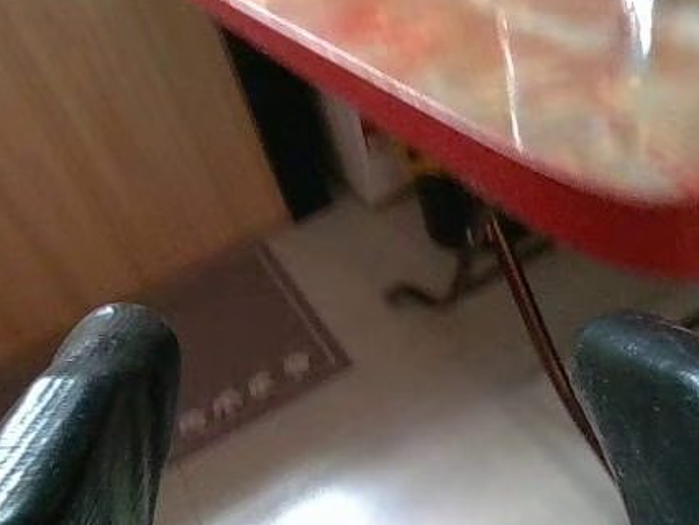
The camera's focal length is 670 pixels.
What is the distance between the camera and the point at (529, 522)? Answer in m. 0.888 m
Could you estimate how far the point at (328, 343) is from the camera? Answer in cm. 126.6 cm
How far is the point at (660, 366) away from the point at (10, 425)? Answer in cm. 7.5 cm
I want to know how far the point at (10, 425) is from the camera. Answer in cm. 6.8 cm
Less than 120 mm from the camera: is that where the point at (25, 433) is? yes
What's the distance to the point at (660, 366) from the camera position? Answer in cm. 8.3 cm
